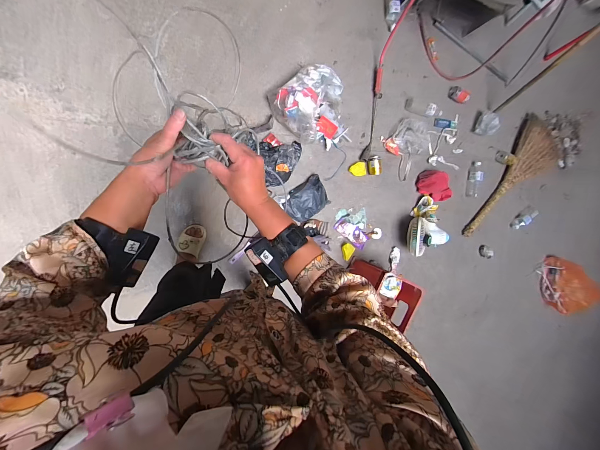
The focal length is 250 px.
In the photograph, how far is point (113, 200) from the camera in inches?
12.62

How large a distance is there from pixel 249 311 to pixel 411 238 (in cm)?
118.9

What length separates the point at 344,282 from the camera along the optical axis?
1.157 ft

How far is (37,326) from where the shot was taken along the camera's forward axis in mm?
208

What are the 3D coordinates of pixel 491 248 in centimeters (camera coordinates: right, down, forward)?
(119.0, 14.7, 158.1)

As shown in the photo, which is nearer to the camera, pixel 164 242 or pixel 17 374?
pixel 17 374

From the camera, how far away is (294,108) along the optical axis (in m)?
1.042

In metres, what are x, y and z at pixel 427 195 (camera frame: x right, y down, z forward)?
(0.683, -0.158, 1.358)

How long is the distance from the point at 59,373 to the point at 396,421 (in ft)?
0.766

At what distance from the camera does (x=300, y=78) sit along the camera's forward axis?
100.6cm

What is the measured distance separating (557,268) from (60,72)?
2.906 m

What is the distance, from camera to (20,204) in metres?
0.919

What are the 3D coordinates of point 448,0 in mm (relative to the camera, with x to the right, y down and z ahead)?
(673, -1015, 1147)

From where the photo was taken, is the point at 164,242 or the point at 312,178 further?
the point at 312,178

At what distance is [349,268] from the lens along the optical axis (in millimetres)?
1348

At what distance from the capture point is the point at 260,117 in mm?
1123

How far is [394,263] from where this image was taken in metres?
1.419

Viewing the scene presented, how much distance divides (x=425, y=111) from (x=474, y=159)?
1.460ft

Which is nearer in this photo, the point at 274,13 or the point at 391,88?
the point at 274,13

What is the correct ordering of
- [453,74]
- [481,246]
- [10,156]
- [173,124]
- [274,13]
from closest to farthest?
[173,124] < [10,156] < [274,13] < [453,74] < [481,246]

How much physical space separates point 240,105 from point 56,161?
28.66 inches

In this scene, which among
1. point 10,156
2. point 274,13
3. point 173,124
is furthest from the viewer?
point 274,13

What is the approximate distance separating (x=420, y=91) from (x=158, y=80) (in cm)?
128.1
